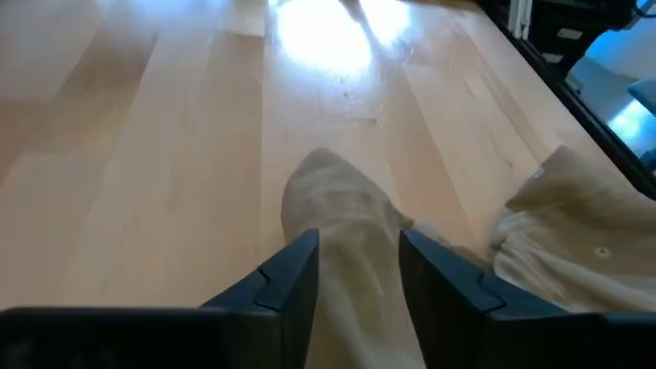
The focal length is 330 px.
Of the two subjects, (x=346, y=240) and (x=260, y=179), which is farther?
(x=260, y=179)

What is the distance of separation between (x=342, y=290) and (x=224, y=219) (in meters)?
0.098

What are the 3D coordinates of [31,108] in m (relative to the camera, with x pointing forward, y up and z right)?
(0.221, 0.054, -0.201)

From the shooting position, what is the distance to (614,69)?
7.371 ft

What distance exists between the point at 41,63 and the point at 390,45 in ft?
1.043

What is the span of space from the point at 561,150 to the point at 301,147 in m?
0.179

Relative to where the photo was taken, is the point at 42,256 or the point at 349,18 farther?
the point at 349,18

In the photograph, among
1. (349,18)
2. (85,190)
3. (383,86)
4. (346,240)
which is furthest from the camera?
(349,18)

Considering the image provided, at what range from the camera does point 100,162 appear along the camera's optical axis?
205 millimetres

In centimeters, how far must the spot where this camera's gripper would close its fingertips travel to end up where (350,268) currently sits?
2.7

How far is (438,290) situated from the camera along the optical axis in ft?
0.249

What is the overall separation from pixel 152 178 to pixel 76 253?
0.188ft

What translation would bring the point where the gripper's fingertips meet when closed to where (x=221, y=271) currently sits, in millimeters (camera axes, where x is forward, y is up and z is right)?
(69, -25, -69)

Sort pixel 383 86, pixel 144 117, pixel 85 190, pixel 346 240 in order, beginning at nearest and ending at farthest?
1. pixel 346 240
2. pixel 85 190
3. pixel 144 117
4. pixel 383 86

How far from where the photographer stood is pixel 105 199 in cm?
19.0

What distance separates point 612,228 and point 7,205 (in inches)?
13.68

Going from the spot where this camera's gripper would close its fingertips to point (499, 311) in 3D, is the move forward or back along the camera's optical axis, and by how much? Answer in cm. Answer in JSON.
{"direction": "back", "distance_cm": 5.2}

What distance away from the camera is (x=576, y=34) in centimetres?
56.3

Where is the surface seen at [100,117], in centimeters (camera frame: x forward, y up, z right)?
(22.8, 4.9, -15.9)

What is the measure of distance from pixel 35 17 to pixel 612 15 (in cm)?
78.5

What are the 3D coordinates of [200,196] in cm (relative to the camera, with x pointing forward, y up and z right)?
(20.5, -0.5, -8.1)

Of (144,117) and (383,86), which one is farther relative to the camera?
(383,86)

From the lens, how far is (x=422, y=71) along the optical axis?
1.151ft

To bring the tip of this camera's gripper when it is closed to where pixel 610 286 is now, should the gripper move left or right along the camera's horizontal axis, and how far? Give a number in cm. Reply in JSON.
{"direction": "right", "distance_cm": 14.3}

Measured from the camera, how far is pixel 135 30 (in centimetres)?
29.9

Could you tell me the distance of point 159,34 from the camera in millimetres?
301

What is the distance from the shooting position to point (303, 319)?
0.079m
